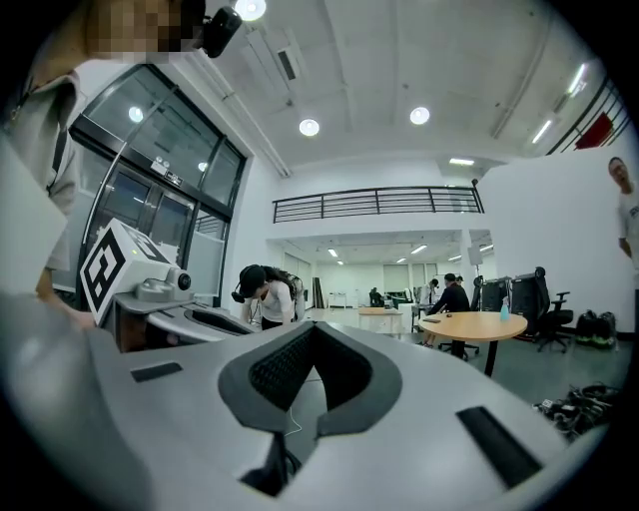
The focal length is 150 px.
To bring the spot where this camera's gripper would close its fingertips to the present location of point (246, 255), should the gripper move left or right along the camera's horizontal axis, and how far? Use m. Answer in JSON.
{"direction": "left", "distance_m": 1.714}

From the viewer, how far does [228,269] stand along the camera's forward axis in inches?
122.83

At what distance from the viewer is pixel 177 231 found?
217.2 cm

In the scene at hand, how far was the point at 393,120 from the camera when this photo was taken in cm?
360.1

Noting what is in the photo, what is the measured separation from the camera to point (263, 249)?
167.80 inches

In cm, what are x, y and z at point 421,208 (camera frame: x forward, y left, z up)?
(349.9, -287.9, 112.4)

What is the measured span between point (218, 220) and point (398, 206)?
15.184 ft

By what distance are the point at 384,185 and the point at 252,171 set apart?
3.78m

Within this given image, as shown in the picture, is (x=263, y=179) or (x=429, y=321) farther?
(x=263, y=179)

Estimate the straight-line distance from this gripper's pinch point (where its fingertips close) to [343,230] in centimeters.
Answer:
382.4

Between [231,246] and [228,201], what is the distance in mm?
1275

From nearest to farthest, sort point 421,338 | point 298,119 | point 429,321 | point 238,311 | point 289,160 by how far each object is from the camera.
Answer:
point 429,321 → point 421,338 → point 238,311 → point 298,119 → point 289,160

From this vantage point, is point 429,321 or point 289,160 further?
point 289,160

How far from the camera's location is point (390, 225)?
3493mm

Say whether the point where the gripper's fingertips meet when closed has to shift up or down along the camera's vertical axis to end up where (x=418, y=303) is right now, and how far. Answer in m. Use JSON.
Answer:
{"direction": "down", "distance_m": 1.429}

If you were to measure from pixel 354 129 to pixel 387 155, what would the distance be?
4.704 ft

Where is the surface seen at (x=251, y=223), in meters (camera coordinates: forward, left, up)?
(3.781, 1.685, 0.705)

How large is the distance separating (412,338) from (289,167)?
6045mm

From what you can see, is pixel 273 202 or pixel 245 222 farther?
pixel 273 202

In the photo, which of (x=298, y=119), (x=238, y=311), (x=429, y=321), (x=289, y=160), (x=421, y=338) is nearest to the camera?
(x=429, y=321)

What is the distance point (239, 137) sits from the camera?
10.262ft

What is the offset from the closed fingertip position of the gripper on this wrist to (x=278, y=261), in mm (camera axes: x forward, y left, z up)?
(4988, 1264, -369)

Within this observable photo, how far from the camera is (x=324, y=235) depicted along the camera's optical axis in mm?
3940

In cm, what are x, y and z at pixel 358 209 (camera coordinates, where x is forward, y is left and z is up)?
(396.3, -120.1, 111.4)

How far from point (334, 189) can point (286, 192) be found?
65.20 inches

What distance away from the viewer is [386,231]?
3491 millimetres

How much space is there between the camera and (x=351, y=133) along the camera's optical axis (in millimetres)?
4338
